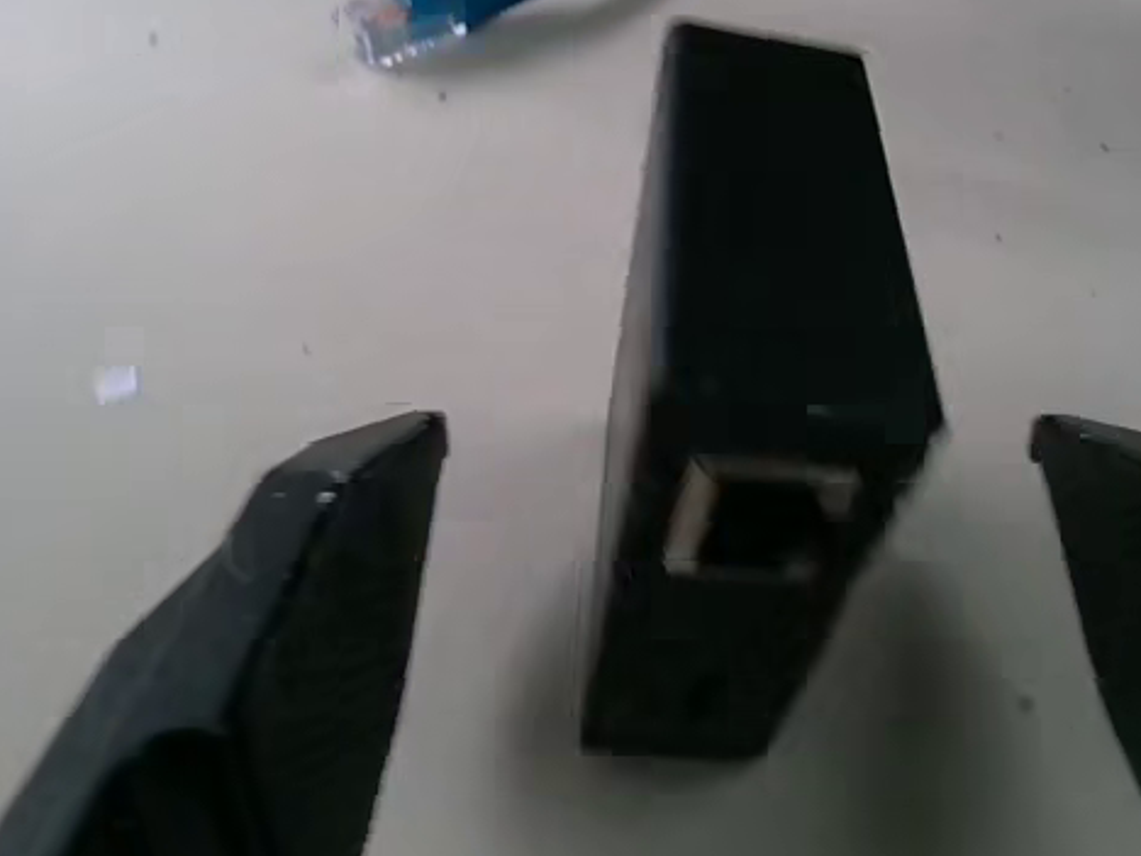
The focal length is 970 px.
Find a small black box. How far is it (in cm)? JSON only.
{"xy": [761, 393], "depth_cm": 7.5}
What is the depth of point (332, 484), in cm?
7.4
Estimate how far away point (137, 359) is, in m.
0.140
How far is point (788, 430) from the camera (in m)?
0.074
